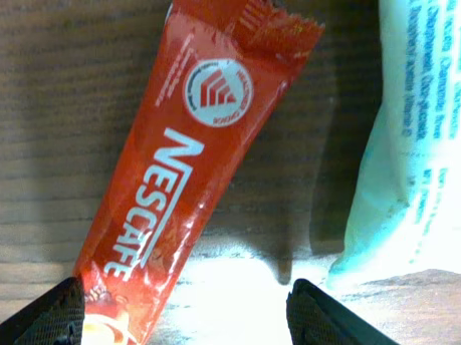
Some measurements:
Input: In normalised coordinates running from -1 at the right edge to +1 at the left edge, is the packet near (434, 148)'s horizontal coordinate negative or positive?
A) negative B) positive
Output: A
Input: To hold on to the packet near (434, 148) with a single half-width crop, which side should I cut away, left or right?
A) right B) left
Output: B
